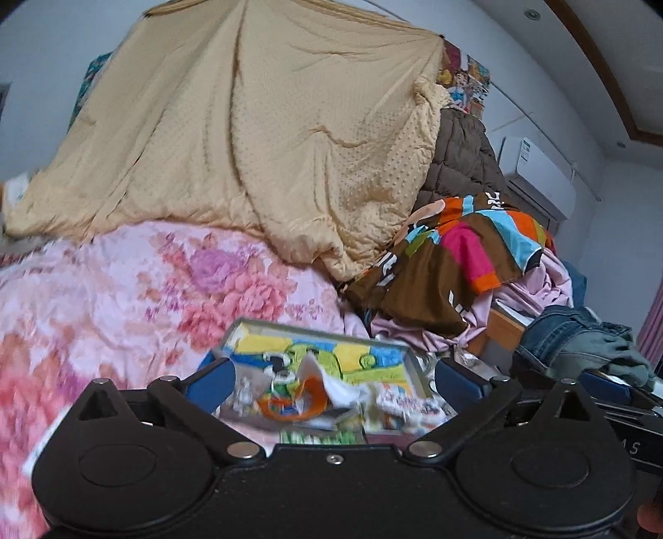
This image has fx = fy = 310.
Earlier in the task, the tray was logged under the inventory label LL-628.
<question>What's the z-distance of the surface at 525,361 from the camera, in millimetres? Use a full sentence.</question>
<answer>From the viewpoint of this photo, the surface at 525,361 is 442 mm away.</answer>
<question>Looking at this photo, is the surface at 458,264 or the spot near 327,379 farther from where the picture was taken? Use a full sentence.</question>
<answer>Comparing how far the surface at 458,264 and the spot near 327,379 are from the camera, the farther is the surface at 458,264.</answer>
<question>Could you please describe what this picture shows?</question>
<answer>A black gripper with blue-tipped jaws is in front of a tray of assorted small items on a pink floral sheet, with a large beige cloth, piled clothes and a wall-mounted air conditioner behind.</answer>
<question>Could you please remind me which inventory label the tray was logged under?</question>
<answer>The tray was logged under the label LL-628.</answer>
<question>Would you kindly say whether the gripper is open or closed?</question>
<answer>It is open</answer>
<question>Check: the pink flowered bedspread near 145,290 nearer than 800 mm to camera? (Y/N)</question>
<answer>Y</answer>
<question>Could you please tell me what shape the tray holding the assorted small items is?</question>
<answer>Rectangular</answer>
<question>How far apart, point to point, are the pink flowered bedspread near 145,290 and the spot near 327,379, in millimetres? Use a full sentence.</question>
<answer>The pink flowered bedspread near 145,290 and the spot near 327,379 sit about 402 mm from each other.</answer>
